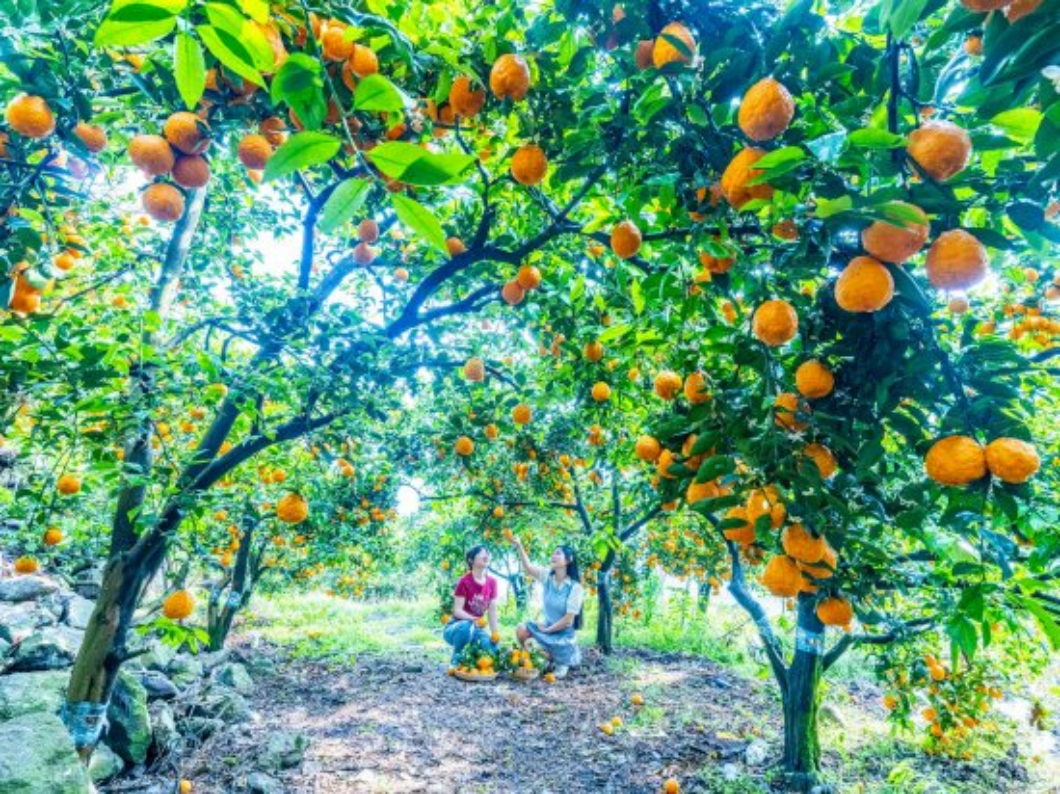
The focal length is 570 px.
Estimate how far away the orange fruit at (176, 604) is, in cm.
247.5
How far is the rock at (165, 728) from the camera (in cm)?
409.4
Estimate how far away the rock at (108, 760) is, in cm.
355.3
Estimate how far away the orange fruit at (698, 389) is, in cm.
163.1
